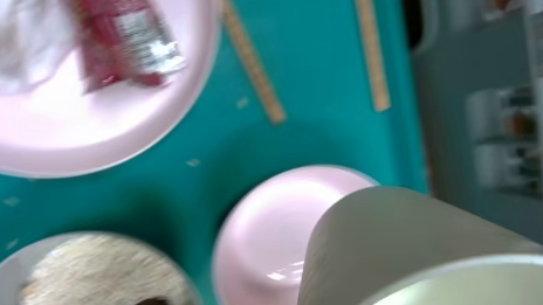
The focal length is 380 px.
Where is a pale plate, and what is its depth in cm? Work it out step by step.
Pixel: (53, 132)
Endpoints: (66, 59), (107, 166)
Size in the image = √((107 − 66)² + (166 − 59)²) = 115 px
Real size ≈ 6.5 cm
Depth = focal length × real size / size in the image = 380 × 6.5 / 115 = 21.5 cm
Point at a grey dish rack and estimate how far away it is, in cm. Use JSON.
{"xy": [542, 64], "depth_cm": 17.7}
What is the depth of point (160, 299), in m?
0.240
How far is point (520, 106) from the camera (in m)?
0.196
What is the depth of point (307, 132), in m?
0.256
